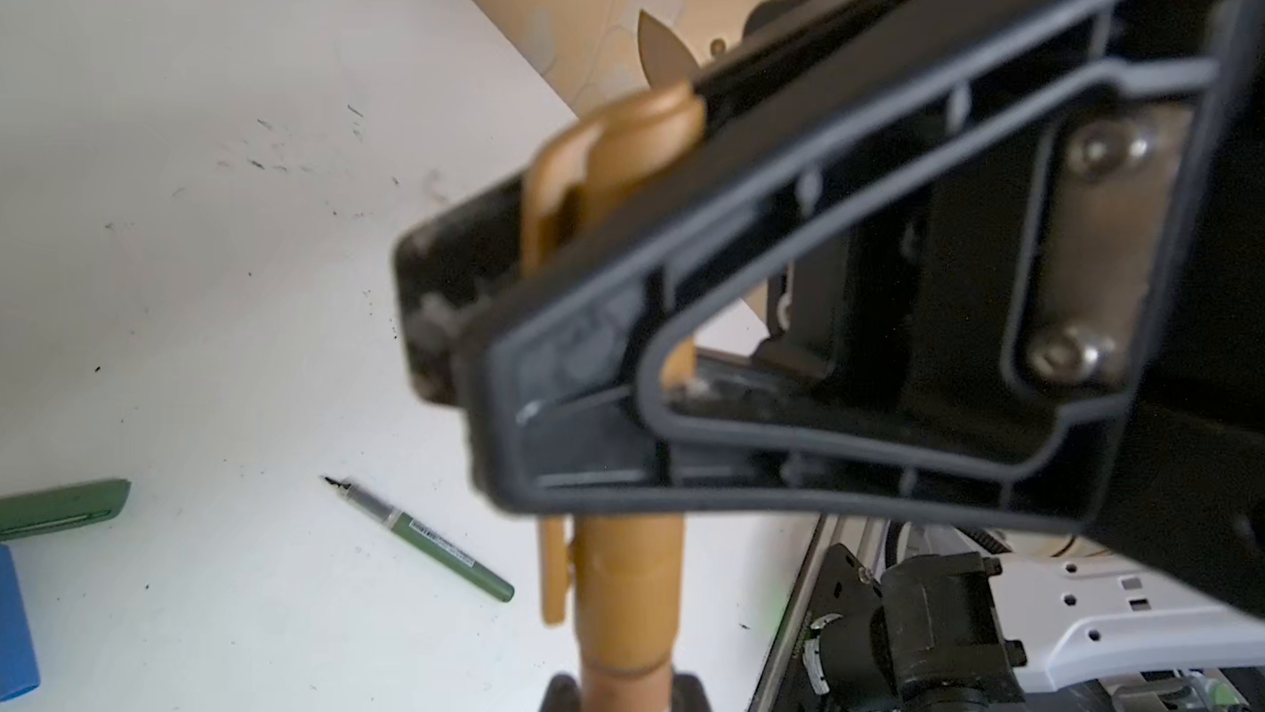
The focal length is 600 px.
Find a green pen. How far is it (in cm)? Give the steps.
Pixel: (387, 513)
Edges: (324, 476), (512, 595)
Span in pixels = √((512 - 324)² + (595 - 476)²) = 222 px
Real span ≈ 12.4 cm
Distance from the camera = focal length · real span / span in pixels = 600 · 12.4 / 222 = 33.5 cm
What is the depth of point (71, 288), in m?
0.315
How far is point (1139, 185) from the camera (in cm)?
6.3
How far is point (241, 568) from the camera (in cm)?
29.7
